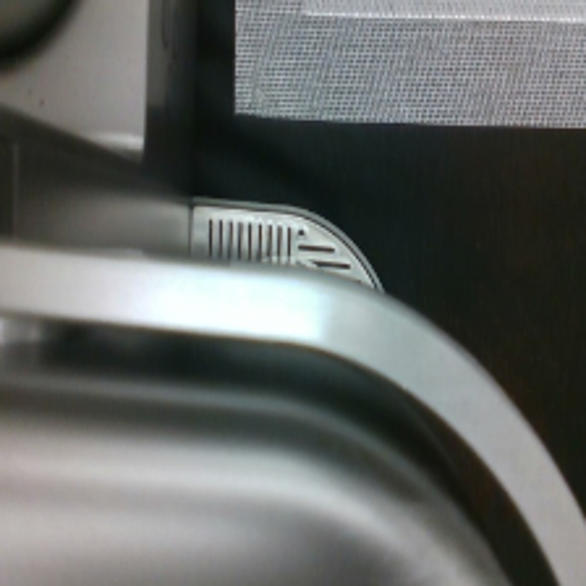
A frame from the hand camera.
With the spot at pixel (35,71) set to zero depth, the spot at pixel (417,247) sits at 13.8 cm.
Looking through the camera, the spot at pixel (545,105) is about 39.0 cm away.
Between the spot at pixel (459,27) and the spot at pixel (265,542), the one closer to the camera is the spot at pixel (265,542).
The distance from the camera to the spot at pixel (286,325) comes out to 10.0 cm.
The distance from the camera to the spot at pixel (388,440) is 9.6 cm.
